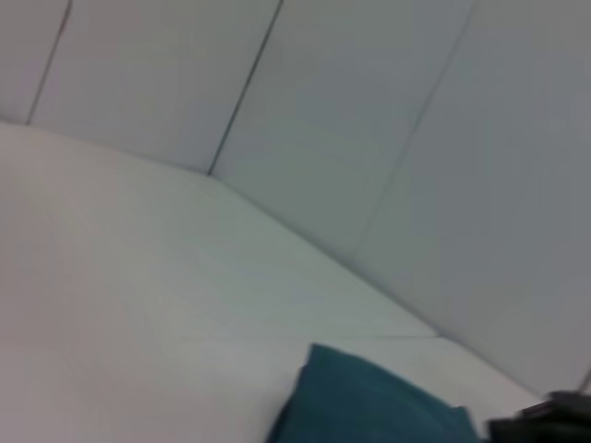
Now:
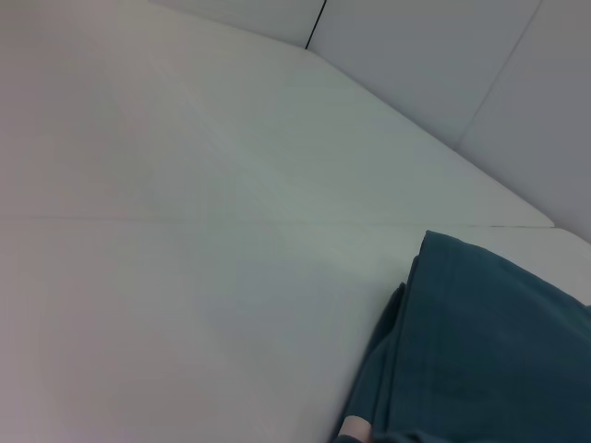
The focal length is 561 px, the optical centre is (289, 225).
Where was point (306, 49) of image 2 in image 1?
[208, 175]
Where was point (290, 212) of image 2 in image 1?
[188, 328]
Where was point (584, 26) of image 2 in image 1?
[445, 161]
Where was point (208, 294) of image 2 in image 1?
[103, 411]
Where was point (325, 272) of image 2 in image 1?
[221, 385]
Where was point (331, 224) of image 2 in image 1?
[228, 339]
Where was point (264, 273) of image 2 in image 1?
[160, 388]
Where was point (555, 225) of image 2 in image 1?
[438, 335]
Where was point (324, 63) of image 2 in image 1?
[227, 188]
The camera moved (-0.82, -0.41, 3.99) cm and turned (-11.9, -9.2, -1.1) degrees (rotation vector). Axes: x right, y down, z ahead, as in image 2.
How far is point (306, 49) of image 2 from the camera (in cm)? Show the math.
Same point in image 1: (208, 175)
Lens distortion: small
Without the rotation = (208, 175) rotated by (11.9, 9.2, 1.1) degrees = (300, 54)
Disparity in x = 300 - 306 = -6 px, too small to triangulate
Depth by eye: about 111.9 cm
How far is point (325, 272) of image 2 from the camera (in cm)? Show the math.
Same point in image 1: (221, 385)
Lens distortion: small
Without the rotation = (221, 385) rotated by (11.9, 9.2, 1.1) degrees = (311, 263)
Disparity in x = 311 - 325 = -14 px
Pixels from centre = 311 - 289 = 22 px
Depth = (focal length * move right - pixels from centre * move ahead) / disparity = (561 * (-0.82) - 22 * 3.99) / (-14) = (-460.02 - 87.78) / (-14) = -547.8 / (-14) = 39.1 cm
